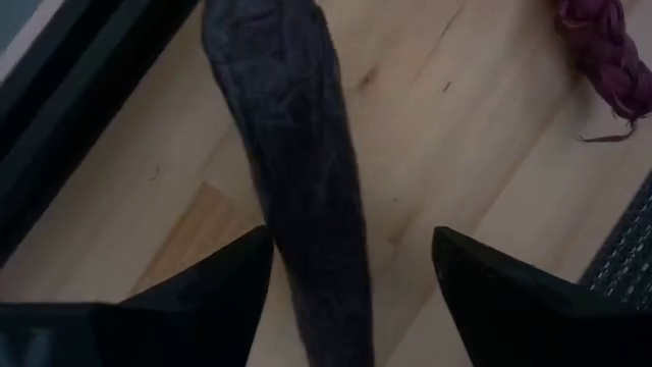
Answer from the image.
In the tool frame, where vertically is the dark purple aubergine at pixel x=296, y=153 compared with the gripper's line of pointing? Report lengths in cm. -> up 3.2 cm
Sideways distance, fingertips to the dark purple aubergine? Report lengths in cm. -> left 1.9 cm
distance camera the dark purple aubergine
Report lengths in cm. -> 9.5 cm
